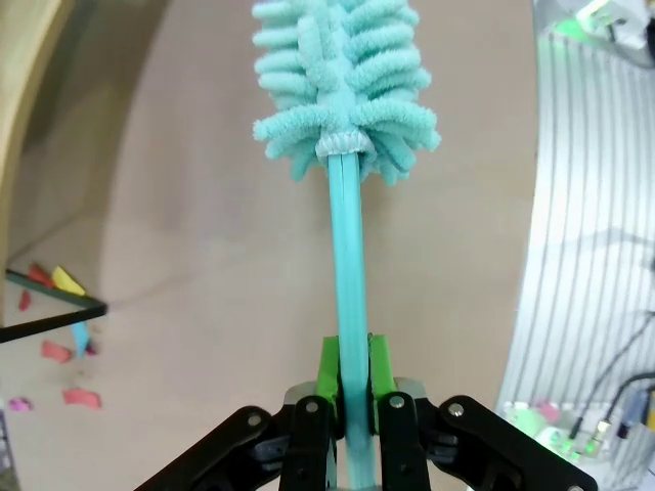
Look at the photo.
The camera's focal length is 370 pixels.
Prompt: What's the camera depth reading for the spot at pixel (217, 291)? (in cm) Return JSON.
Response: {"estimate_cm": 32.6}

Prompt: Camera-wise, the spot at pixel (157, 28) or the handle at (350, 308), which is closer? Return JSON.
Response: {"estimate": "handle at (350, 308)"}

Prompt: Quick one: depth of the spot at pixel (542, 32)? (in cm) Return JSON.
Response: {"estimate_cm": 45.6}

